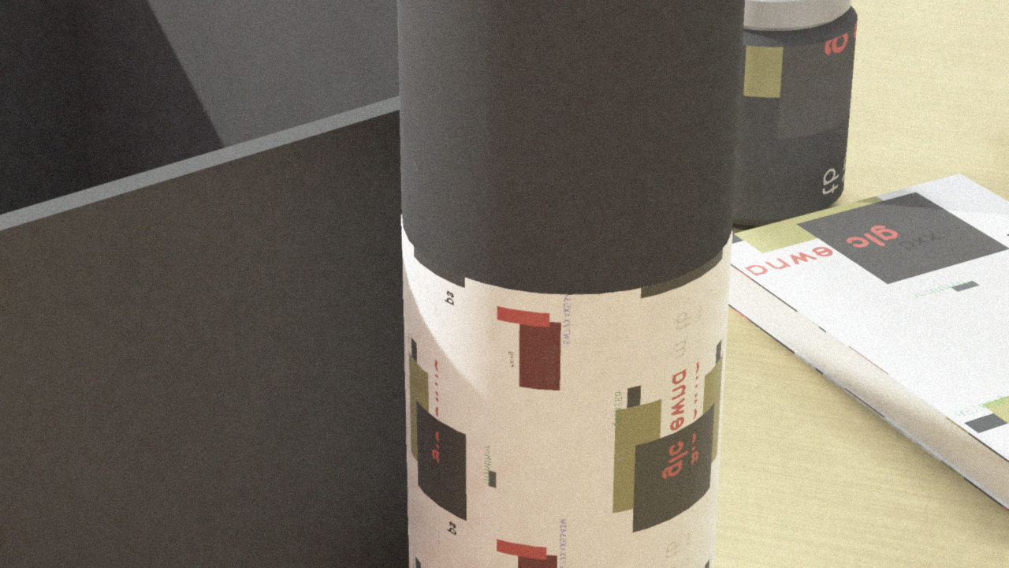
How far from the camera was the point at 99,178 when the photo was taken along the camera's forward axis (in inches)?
35.97

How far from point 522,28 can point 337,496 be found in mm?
191

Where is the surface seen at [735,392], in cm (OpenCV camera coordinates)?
(8.5, 4.0, 81.8)

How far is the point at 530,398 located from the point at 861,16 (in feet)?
2.055

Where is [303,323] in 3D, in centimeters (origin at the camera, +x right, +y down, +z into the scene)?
(-5.6, 1.1, 62.9)

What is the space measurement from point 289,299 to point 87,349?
0.207ft

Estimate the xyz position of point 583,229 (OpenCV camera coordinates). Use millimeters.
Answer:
(19, -13, 549)

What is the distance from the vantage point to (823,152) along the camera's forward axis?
925 mm

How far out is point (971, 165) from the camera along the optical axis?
992 mm

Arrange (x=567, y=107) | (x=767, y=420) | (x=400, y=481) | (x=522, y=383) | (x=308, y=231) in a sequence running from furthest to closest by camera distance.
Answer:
1. (x=767, y=420)
2. (x=400, y=481)
3. (x=308, y=231)
4. (x=522, y=383)
5. (x=567, y=107)

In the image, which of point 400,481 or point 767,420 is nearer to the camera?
point 400,481

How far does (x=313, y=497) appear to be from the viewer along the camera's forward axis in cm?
65.7

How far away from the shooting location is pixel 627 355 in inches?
22.37

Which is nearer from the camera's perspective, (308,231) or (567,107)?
(567,107)

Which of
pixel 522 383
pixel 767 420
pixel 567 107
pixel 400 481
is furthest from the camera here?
pixel 767 420

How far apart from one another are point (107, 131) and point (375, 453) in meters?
0.281

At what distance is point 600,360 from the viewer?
0.567 m

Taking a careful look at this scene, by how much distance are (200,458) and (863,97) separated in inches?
20.54

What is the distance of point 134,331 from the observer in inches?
23.34

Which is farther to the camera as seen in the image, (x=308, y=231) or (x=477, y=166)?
(x=308, y=231)

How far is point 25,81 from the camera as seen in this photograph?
883 mm

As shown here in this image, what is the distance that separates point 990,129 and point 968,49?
3.85 inches

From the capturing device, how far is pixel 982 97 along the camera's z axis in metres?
1.059
